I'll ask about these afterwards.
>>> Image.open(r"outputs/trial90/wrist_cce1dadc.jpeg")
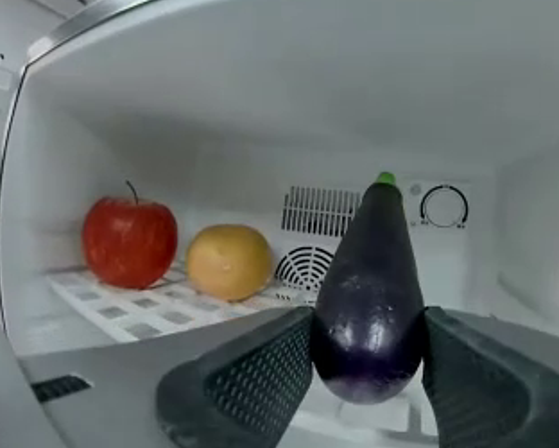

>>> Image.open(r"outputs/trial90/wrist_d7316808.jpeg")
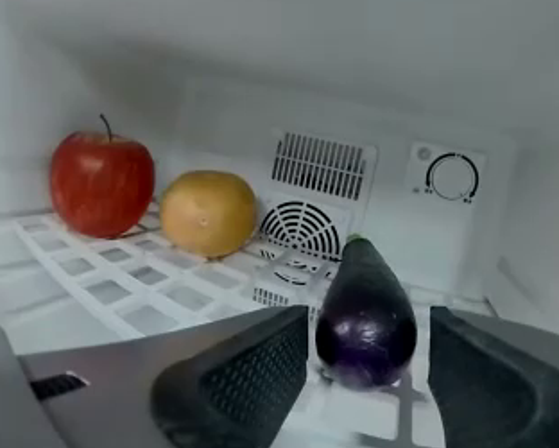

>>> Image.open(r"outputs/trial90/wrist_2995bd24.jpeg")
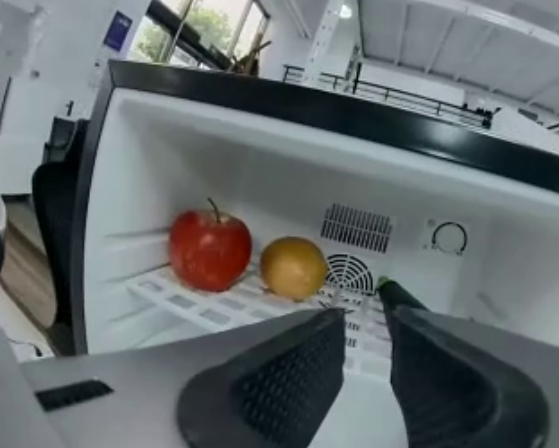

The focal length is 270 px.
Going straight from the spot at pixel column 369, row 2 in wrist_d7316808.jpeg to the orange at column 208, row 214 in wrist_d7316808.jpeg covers 143 mm.
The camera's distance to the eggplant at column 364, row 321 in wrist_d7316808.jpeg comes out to 88 mm.
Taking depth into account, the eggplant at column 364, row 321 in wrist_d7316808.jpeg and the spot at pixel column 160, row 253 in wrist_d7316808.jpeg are 158 mm apart.
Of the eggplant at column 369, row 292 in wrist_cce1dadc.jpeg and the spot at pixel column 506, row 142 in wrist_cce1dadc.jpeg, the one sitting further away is the spot at pixel column 506, row 142 in wrist_cce1dadc.jpeg.
